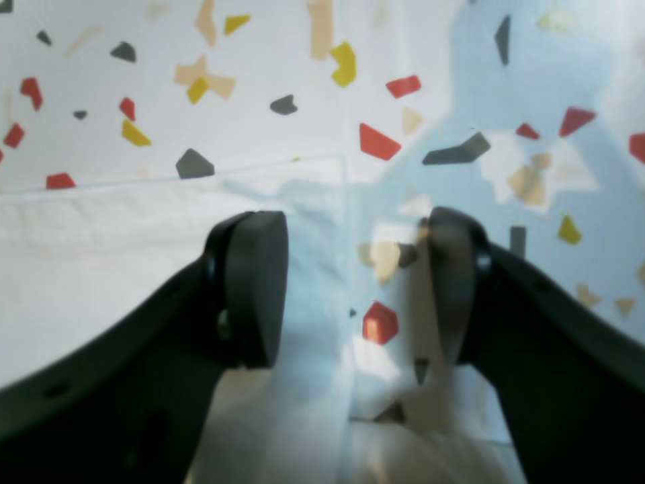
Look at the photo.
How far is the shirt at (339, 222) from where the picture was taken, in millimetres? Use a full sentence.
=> The shirt at (339, 222) lies at roughly 134 mm from the camera.
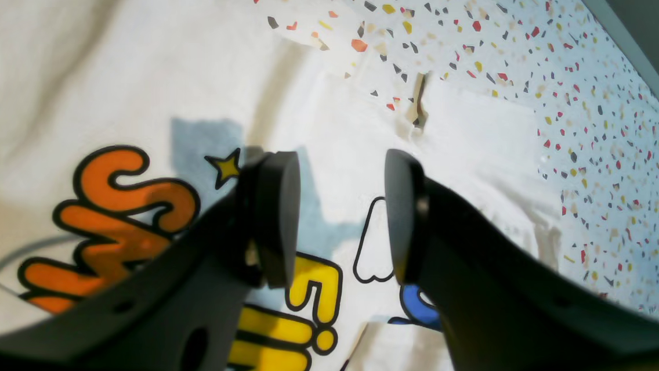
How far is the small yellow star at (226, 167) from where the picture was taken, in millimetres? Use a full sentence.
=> The small yellow star at (226, 167) lies at roughly 206 mm from the camera.
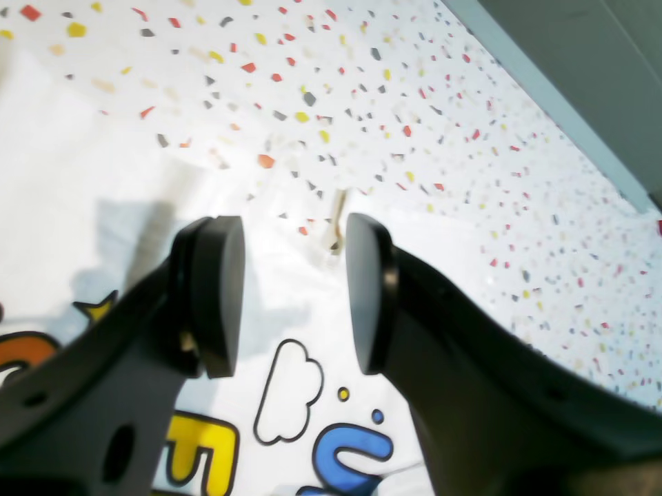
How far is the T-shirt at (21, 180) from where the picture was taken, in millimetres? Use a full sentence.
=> The T-shirt at (21, 180) lies at roughly 187 mm from the camera.
